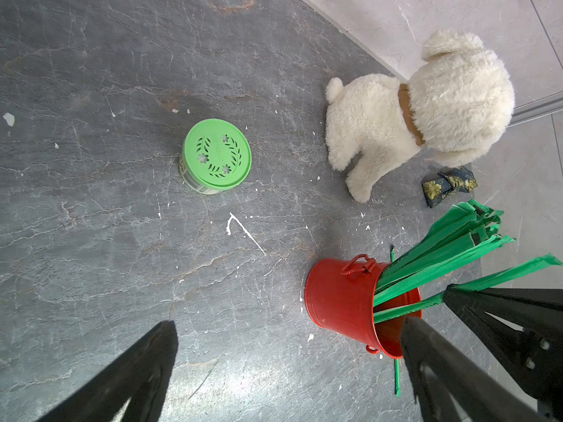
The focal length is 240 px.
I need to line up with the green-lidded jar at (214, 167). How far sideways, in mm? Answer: Left by 74 millimetres
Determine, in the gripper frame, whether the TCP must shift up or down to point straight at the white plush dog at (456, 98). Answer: Up
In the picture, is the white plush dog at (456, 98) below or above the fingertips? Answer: Above
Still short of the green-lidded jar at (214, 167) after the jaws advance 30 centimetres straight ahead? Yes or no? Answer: No
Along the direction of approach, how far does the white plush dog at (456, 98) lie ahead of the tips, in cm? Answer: 22.9 centimetres
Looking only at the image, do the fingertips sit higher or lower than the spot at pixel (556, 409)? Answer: Higher
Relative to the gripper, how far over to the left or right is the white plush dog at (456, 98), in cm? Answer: Right by 19.1 centimetres
